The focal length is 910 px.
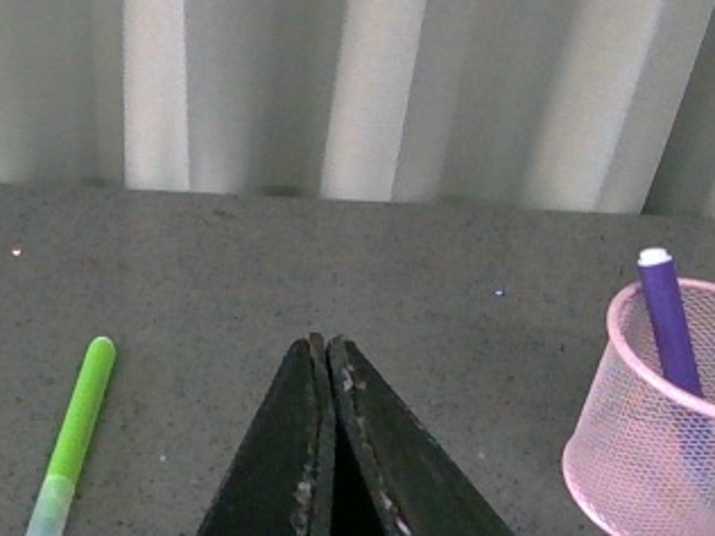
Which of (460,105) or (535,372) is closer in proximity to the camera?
(535,372)

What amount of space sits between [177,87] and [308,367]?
0.524m

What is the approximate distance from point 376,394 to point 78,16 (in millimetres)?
573

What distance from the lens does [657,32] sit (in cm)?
60.3

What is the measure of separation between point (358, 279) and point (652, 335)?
0.191 m

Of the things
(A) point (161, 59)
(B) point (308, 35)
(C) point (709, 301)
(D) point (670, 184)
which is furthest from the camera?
(D) point (670, 184)

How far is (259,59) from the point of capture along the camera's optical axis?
0.616 metres

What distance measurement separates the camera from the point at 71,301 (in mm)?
530

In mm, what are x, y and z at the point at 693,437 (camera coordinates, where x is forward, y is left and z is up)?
(401, -136, -69)

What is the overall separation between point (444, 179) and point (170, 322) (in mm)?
267

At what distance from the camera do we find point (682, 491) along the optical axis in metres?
0.421

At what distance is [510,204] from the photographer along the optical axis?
73.5cm

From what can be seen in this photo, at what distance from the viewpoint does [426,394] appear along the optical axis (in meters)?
0.510

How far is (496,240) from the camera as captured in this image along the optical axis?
2.128ft

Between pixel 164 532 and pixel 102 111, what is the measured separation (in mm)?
343

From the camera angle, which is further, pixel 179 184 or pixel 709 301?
pixel 179 184

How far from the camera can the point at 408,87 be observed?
0.609 meters

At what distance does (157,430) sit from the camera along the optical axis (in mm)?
457

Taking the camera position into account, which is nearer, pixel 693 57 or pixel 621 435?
pixel 621 435

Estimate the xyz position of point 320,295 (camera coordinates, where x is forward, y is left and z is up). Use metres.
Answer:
(0.571, 0.025, -0.016)

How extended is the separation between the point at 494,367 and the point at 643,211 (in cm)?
27.7

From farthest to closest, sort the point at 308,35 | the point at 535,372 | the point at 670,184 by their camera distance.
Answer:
the point at 670,184
the point at 308,35
the point at 535,372

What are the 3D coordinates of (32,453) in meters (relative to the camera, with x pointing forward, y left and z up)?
(0.433, 0.159, -0.091)
